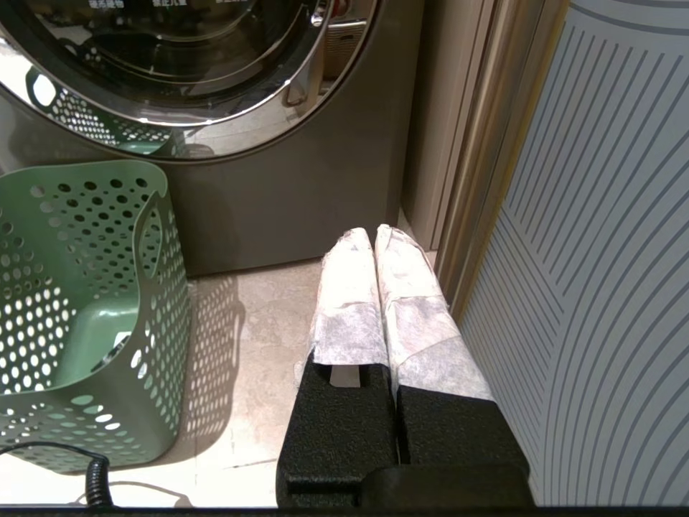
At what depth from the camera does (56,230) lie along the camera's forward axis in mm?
748

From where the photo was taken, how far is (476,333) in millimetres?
560

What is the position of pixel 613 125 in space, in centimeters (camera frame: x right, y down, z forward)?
(16.8, -8.3, 29.2)

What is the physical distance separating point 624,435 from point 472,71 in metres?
0.54

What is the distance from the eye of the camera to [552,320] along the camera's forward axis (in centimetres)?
39.6

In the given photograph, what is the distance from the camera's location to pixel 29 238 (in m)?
0.72

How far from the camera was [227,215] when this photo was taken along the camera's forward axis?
2.666ft

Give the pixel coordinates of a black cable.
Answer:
(97, 481)

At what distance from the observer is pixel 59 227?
0.74 metres

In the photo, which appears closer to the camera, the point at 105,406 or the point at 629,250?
the point at 629,250

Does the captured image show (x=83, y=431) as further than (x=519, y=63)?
Yes

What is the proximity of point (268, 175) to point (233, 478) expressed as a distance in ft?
1.55

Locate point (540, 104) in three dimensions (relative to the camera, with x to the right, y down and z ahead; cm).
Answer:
(15.1, -11.9, 36.1)

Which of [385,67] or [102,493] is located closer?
[102,493]

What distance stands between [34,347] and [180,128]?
0.42 meters

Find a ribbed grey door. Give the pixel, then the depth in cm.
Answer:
[648,251], 28.3 cm

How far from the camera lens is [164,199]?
638mm

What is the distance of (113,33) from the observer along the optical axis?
0.57 meters

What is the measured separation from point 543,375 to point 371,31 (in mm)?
486
